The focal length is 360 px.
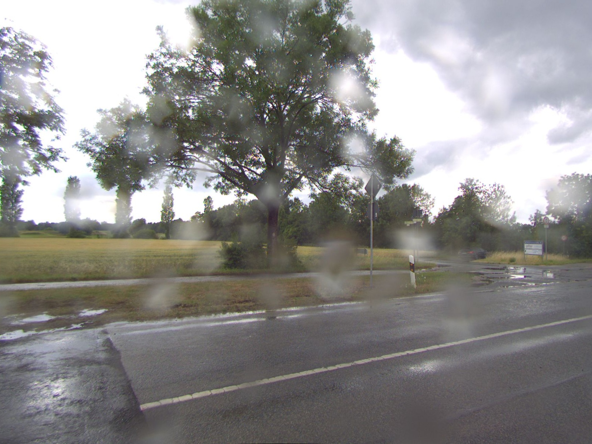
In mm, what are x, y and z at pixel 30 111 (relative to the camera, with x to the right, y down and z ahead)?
(-7559, -3008, 10118)

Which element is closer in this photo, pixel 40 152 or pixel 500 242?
pixel 40 152

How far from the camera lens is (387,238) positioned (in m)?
66.2

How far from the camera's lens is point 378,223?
64580 mm

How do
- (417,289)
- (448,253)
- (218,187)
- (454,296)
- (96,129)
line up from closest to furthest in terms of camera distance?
1. (454,296)
2. (417,289)
3. (96,129)
4. (218,187)
5. (448,253)

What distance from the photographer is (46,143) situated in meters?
15.9

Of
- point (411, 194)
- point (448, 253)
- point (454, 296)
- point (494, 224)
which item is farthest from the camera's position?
point (411, 194)

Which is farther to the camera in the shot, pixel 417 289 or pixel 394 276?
pixel 394 276

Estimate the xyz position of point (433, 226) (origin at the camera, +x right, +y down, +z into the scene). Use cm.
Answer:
(2434, 84, 6566)

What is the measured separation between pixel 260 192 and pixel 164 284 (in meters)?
8.98

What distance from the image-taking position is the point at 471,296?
871 centimetres

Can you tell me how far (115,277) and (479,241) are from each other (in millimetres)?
52136

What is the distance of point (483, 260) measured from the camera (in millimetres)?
31941

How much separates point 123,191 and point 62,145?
16.5 feet

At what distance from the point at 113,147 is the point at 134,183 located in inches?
123

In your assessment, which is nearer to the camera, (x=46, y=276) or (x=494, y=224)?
(x=46, y=276)

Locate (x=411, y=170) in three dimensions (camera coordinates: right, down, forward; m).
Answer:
(6.14, -2.67, 19.70)

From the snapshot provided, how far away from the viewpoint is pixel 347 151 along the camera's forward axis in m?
18.2

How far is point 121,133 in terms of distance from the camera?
15.8m

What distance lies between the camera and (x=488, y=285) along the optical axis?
37.7 feet

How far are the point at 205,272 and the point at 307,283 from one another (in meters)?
4.43

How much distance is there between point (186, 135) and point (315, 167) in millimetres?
7207

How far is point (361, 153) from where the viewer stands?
17.7m
